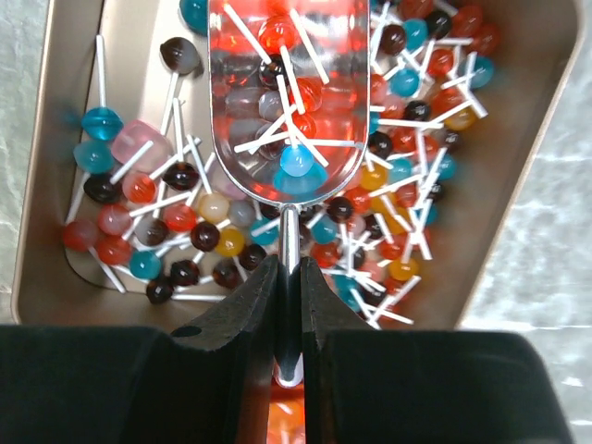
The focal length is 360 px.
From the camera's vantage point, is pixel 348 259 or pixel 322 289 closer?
pixel 322 289

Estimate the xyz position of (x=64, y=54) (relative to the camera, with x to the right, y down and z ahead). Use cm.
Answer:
(-8.2, -5.7, 12.4)

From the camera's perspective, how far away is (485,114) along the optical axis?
0.186 meters

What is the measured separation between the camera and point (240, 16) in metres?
0.126

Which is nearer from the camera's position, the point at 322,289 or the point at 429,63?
the point at 322,289

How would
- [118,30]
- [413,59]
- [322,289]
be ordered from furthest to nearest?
[413,59] → [118,30] → [322,289]

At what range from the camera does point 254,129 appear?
13.2 centimetres

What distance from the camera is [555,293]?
0.273m

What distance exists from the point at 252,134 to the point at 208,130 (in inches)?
1.99

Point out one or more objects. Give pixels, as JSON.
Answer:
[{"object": "clear scoop", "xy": [287, 92]}]

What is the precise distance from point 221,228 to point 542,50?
0.553 ft

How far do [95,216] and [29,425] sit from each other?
15.0cm

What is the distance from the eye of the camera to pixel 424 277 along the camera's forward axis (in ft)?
0.664

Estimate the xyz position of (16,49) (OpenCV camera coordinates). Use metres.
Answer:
(-0.116, -0.069, 0.145)

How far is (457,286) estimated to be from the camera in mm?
179

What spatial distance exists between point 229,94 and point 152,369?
0.114m

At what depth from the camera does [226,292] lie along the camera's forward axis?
19.1cm

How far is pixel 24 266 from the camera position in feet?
0.401
